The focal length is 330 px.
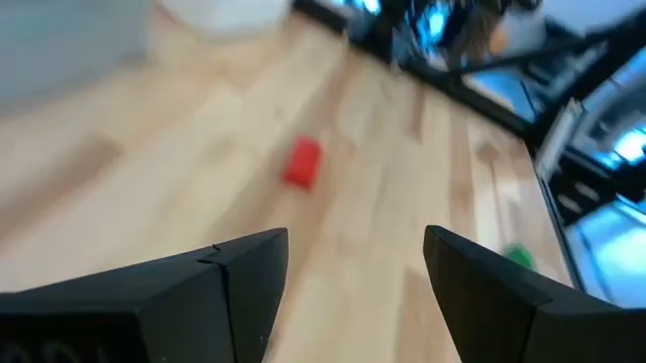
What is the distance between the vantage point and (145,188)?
0.845 ft

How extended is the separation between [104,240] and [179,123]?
0.137 metres

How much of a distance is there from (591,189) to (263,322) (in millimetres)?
813

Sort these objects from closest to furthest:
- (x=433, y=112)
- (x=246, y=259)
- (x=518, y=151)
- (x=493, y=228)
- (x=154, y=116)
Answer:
(x=246, y=259) → (x=154, y=116) → (x=493, y=228) → (x=433, y=112) → (x=518, y=151)

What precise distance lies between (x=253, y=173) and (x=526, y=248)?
1.169 ft

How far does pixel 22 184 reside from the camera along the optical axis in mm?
221

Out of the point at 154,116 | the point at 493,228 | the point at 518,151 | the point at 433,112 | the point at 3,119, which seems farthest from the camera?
the point at 518,151

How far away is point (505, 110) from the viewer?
2.222ft

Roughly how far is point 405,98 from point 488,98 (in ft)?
0.795

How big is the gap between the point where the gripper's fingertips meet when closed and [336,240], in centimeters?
19.5

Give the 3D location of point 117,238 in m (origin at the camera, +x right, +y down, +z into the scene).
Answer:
(-0.144, 0.037, 0.224)

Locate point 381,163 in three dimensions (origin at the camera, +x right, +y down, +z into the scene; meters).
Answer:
(0.068, -0.026, 0.409)

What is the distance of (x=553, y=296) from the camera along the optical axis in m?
0.061

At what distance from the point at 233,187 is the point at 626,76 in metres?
0.672

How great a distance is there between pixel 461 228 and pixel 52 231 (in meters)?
0.385

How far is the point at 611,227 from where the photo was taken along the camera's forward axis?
250.3 centimetres

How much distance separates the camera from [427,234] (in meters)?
0.104

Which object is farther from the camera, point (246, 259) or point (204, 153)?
point (204, 153)

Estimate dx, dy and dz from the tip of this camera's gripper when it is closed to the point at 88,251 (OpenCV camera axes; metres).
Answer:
(-0.165, 0.025, 0.102)

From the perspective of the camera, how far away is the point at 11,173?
22.3cm

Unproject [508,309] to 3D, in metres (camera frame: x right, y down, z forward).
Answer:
(0.036, 0.025, 0.065)

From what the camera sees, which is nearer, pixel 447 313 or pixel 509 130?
pixel 447 313

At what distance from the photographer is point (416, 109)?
0.552 meters

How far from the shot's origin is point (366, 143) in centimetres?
42.4

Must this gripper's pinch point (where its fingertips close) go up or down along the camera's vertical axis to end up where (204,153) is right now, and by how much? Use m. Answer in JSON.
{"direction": "up", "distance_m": 0.048}

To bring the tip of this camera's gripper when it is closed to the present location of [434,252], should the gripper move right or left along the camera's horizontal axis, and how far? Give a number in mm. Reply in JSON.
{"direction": "right", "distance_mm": 22}

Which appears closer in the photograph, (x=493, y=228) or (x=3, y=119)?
(x=3, y=119)
